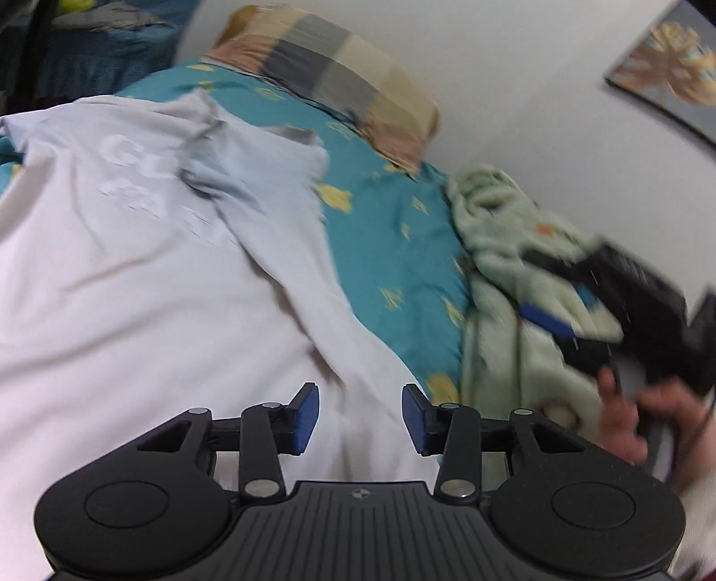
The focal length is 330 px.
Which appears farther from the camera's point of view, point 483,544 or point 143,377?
point 143,377

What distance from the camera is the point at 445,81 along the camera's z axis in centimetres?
105.4

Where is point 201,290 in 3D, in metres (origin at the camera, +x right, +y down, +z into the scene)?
(-0.127, -0.019, 0.254)

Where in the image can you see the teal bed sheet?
[394,232]

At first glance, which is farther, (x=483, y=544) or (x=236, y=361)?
(x=236, y=361)

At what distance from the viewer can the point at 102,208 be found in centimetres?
23.0

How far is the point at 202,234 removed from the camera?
28.6 cm

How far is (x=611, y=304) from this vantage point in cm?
19.8

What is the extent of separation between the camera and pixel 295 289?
298mm

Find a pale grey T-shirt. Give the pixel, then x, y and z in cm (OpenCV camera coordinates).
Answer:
(134, 277), at (-17.3, -2.8, 22.2)

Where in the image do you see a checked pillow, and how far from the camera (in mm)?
[340,85], 760 mm

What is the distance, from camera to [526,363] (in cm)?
36.8

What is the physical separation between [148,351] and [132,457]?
16.7cm

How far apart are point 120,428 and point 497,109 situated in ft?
4.998

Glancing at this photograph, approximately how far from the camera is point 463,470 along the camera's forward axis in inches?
2.66

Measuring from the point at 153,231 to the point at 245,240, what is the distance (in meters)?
0.090

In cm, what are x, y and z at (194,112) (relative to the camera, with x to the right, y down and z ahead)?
(-21.3, -25.9, 34.7)

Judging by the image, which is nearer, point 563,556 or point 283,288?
point 563,556

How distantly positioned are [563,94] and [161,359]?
4.862 ft

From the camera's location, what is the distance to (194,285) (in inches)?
9.94
